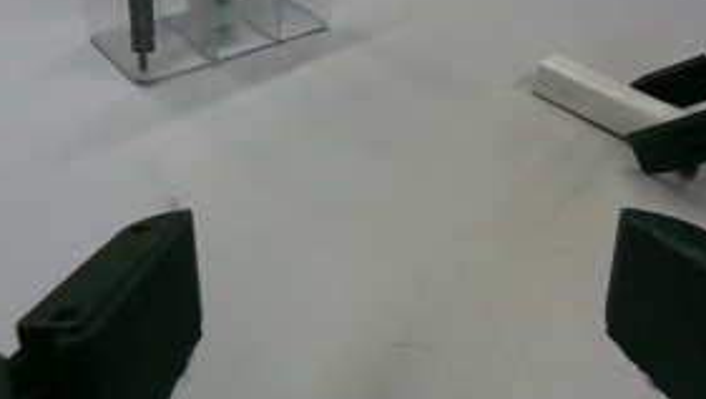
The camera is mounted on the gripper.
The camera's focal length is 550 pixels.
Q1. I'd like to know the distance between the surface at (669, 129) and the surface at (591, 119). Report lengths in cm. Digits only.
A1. 5.0

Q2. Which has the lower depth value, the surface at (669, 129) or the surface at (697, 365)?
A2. surface at (697, 365)

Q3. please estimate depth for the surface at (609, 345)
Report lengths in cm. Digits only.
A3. 19.2

